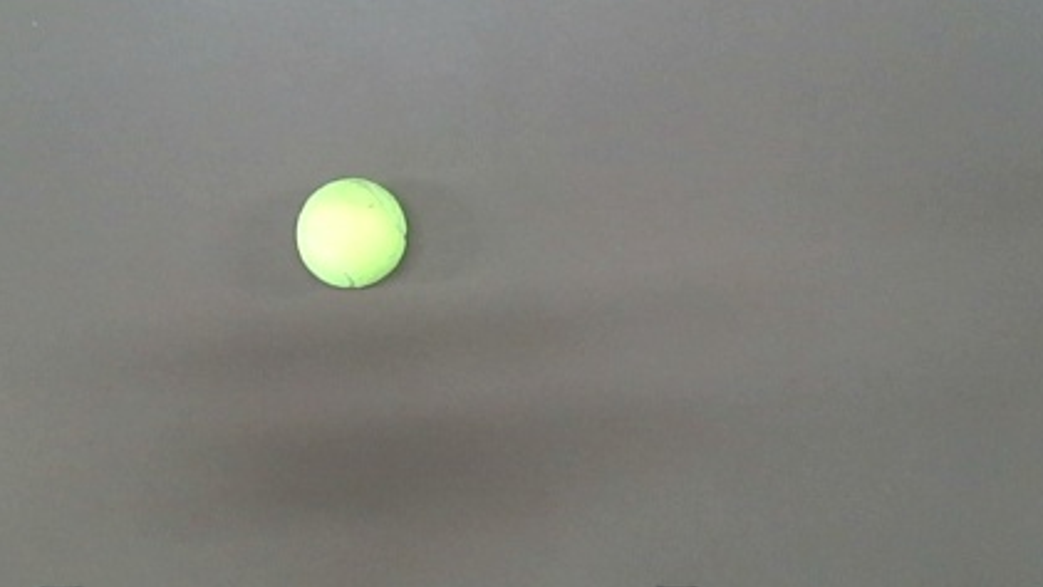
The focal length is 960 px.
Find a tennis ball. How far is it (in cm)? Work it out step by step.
Pixel: (353, 224)
Endpoints: (296, 232), (405, 232)
Apparent span = 405 - 296 = 109 px
Actual span ~ 6.5 cm
Distance = focal length * actual span / apparent span = 960 * 6.5 / 109 = 57.2 cm
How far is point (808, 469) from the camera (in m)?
0.644
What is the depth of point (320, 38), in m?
0.591
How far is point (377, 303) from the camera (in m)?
0.621
